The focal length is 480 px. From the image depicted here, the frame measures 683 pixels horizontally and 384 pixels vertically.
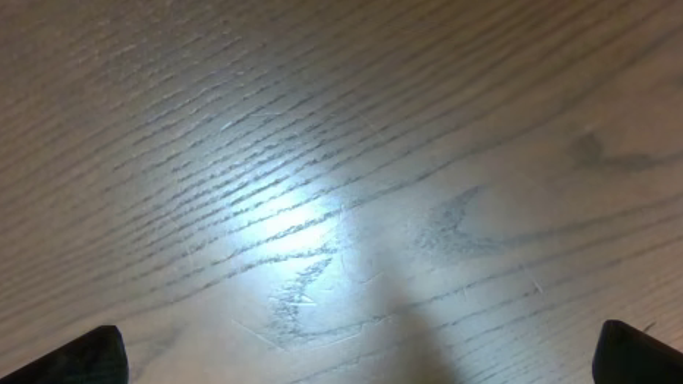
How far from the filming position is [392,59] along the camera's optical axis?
18.7cm

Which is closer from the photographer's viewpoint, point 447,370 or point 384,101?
point 384,101

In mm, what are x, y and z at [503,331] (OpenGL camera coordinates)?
(90, -78, -261)

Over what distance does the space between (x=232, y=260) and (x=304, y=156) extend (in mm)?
61

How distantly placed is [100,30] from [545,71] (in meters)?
0.174

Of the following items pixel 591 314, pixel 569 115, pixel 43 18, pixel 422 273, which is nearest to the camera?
pixel 43 18

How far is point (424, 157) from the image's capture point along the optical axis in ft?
0.681

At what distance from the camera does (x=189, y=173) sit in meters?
0.201

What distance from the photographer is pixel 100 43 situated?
17.4cm

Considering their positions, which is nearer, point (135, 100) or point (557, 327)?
point (135, 100)

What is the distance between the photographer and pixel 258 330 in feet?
0.795

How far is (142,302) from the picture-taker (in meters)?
0.228

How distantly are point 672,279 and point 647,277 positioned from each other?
1.6cm

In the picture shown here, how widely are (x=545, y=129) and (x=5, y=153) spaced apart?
0.733 feet

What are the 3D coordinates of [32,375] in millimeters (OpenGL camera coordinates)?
(-47, -28, -74)

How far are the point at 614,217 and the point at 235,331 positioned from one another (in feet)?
0.653

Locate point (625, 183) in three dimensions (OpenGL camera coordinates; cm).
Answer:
(13.7, 0.4, -22.5)

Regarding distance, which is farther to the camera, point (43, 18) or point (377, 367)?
point (377, 367)

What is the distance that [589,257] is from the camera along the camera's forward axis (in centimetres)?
24.3

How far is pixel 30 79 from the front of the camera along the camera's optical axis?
6.99 inches

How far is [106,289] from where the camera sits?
0.728ft

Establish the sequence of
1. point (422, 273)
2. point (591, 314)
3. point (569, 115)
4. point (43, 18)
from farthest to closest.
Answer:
1. point (591, 314)
2. point (422, 273)
3. point (569, 115)
4. point (43, 18)

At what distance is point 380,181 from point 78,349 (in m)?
0.146
